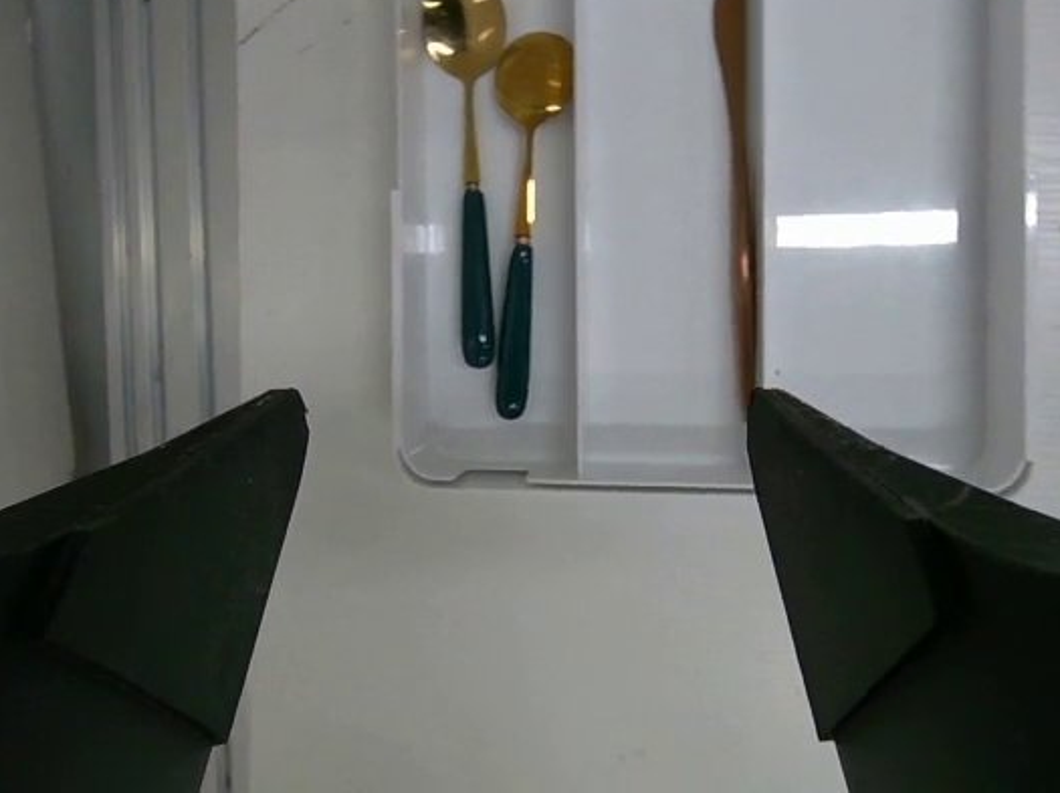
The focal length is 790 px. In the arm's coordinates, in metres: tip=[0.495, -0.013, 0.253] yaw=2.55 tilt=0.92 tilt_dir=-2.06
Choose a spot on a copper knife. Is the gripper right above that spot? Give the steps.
Copper knife: pixel (735, 188)
Going straight down, the gripper lands at: (603, 363)
Gap right in the picture: about 0.062 m
Gap up in the picture: about 0.080 m
Picture right, in the arm's axes = (cos(yaw), sin(yaw)) = (cos(2.55), sin(2.55)) = (-0.830, 0.558)
Picture up, in the arm's axes = (-sin(yaw), cos(yaw)) = (-0.558, -0.830)
Move = gap right * picture right + gap up * picture up = 0.062 * (-0.830, 0.558) + 0.080 * (-0.558, -0.830) = (-0.096, -0.032) m
Target = tip + move = (0.495, -0.013) + (-0.096, -0.032) = (0.399, -0.045) m
Length of the move = sqrt((-0.096)^2 + (-0.032)^2) = 0.101 m
Lined up (within 0.02 m)? 0.101 >= 0.02, so no
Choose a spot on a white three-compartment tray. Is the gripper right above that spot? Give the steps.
White three-compartment tray: pixel (889, 128)
Going straight down, the gripper lands at: (603, 363)
Gap right in the picture: about 0.131 m
Gap up in the picture: about 0.106 m
Picture right, in the arm's axes = (cos(yaw), sin(yaw)) = (cos(2.55), sin(2.55)) = (-0.830, 0.558)
Picture up, in the arm's axes = (-sin(yaw), cos(yaw)) = (-0.558, -0.830)
Move = gap right * picture right + gap up * picture up = 0.131 * (-0.830, 0.558) + 0.106 * (-0.558, -0.830) = (-0.168, -0.015) m
Target = tip + move = (0.495, -0.013) + (-0.168, -0.015) = (0.327, -0.028) m
Length of the move = sqrt((-0.168)^2 + (-0.015)^2) = 0.169 m
Lined up (within 0.02 m)? 0.169 >= 0.02, so no
